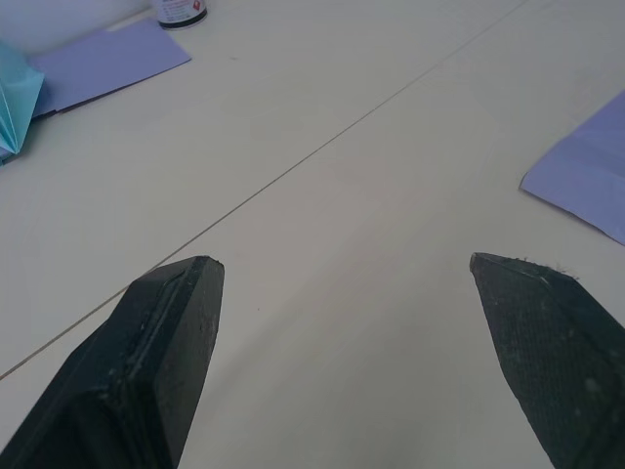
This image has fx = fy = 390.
| far object pixel (156, 351) vs pixel (354, 110) | Pixel (354, 110) |
| distance from camera to pixel (183, 41) | 44.5cm |
| lens-to-pixel (249, 207) distance | 25.7cm |
| pixel (358, 314) compared to pixel (202, 208), nearer | Pixel (358, 314) |
| distance from pixel (354, 110) to pixel (202, 208) | 14.6cm |
| depth to pixel (292, 205) | 25.4cm |
| real distance pixel (249, 207) to pixel (183, 41) | 30.1cm |
